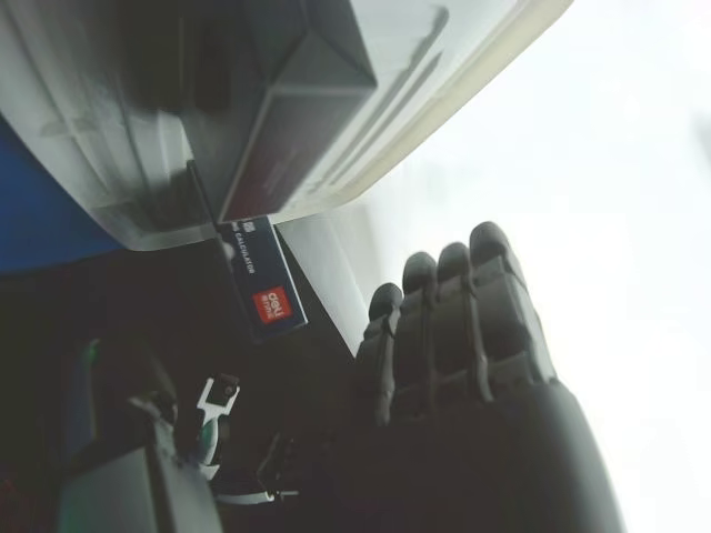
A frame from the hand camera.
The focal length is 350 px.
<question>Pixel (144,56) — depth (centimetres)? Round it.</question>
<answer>approx. 13 cm</answer>
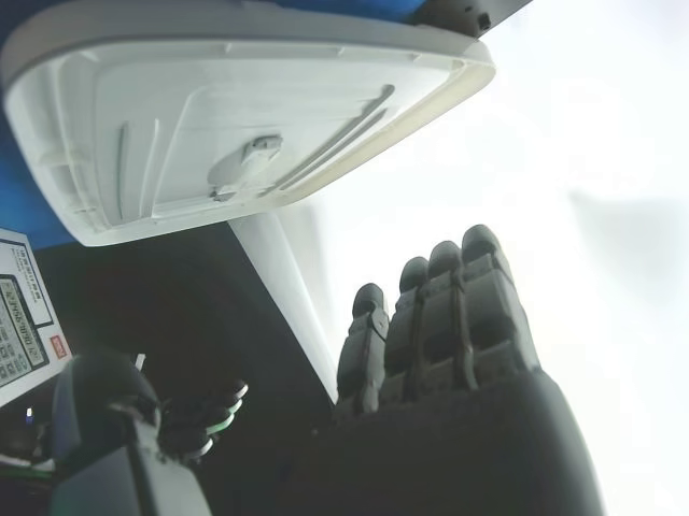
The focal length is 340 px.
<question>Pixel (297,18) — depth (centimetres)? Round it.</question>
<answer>approx. 13 cm</answer>
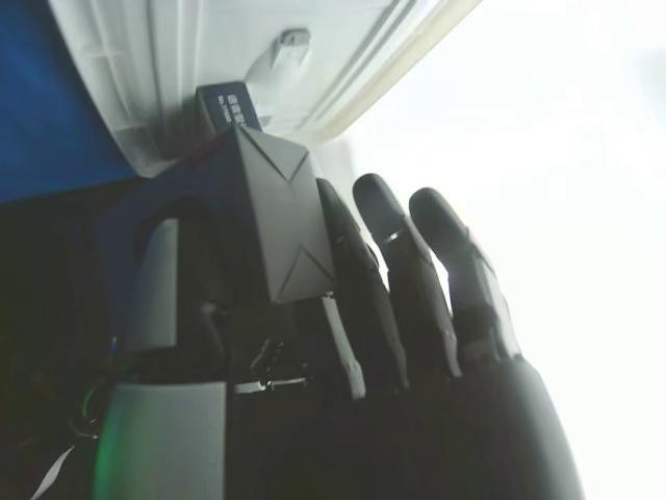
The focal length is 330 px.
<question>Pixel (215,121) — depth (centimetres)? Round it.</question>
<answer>approx. 25 cm</answer>
